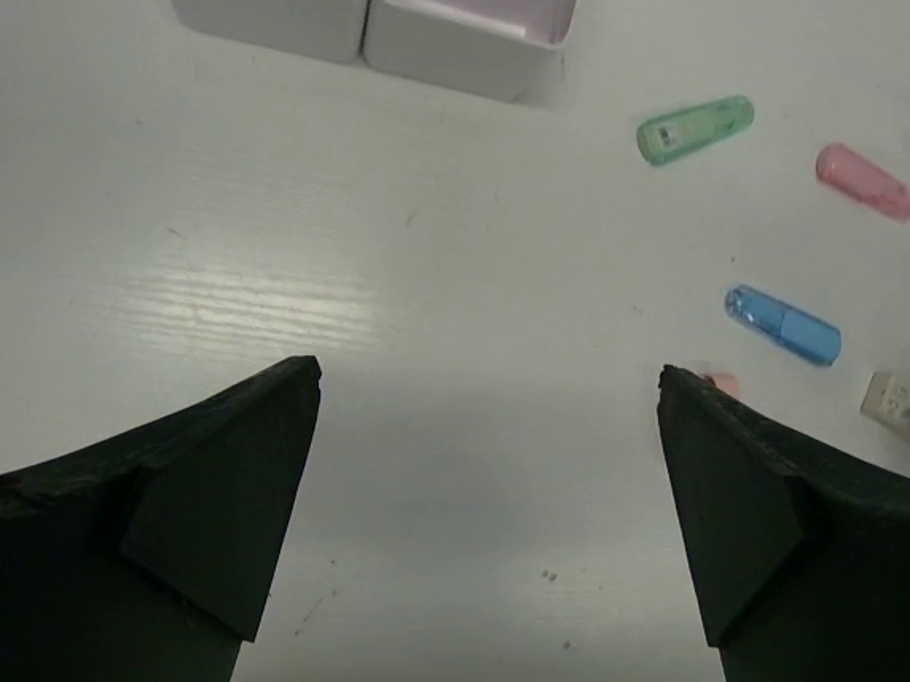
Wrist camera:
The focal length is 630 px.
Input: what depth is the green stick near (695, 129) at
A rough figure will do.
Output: roughly 386 mm
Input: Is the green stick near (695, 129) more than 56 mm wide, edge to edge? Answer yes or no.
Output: no
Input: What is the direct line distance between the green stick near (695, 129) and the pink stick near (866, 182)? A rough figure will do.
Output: roughly 135 mm
